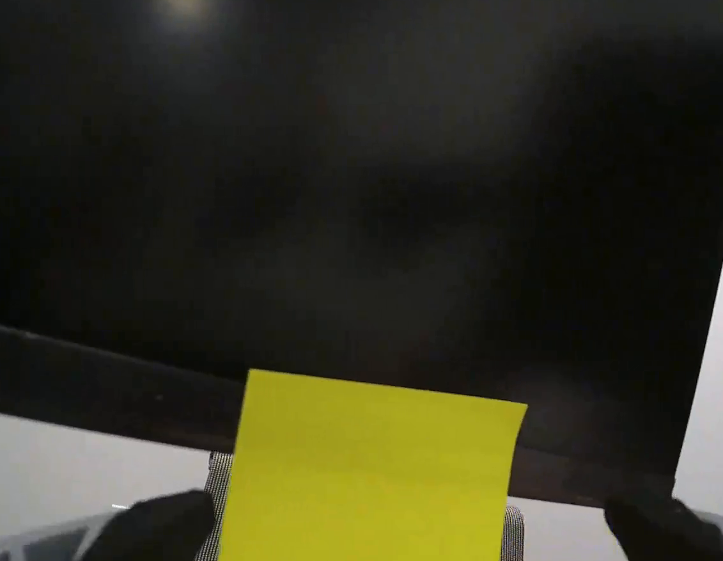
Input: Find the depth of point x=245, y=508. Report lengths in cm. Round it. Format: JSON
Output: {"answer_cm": 12}
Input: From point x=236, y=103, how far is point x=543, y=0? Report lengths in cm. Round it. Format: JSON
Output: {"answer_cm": 9}
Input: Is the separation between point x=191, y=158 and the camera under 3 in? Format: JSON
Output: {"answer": false}
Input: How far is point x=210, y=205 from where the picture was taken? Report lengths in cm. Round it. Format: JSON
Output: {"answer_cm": 12}
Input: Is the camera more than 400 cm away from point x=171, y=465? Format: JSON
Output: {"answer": false}
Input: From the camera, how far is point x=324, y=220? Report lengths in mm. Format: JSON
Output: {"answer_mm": 128}
